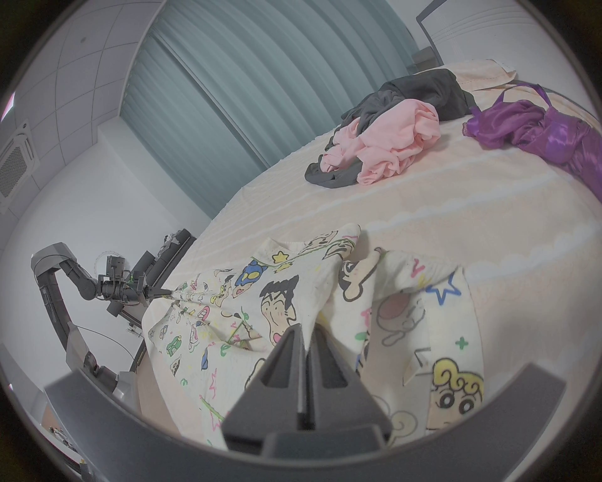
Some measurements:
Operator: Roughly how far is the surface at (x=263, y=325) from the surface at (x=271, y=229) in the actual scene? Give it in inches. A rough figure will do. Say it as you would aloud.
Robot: Nine inches.
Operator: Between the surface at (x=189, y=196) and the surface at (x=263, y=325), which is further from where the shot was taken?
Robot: The surface at (x=189, y=196).
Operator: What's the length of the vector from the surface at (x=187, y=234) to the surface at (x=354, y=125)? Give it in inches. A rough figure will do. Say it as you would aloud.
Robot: One hundred six inches.
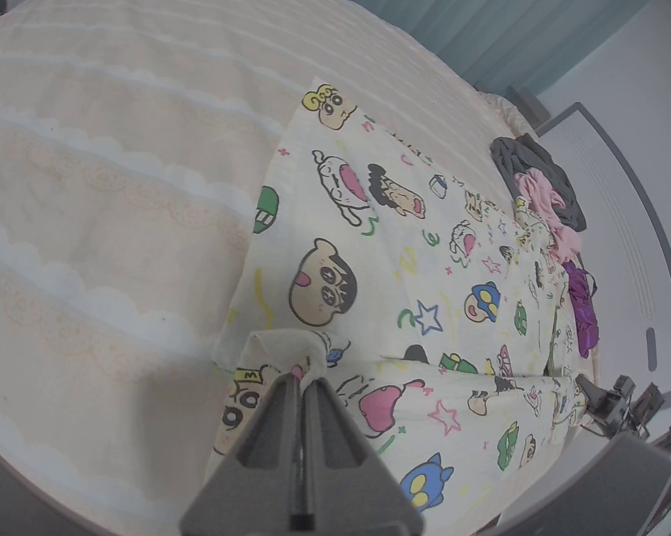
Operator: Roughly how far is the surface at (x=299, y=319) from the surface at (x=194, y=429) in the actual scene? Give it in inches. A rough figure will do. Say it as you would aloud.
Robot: Three inches.
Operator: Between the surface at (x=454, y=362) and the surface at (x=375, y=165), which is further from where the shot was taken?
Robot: The surface at (x=375, y=165).
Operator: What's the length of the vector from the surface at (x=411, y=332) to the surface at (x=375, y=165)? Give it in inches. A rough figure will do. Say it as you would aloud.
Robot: Five inches.
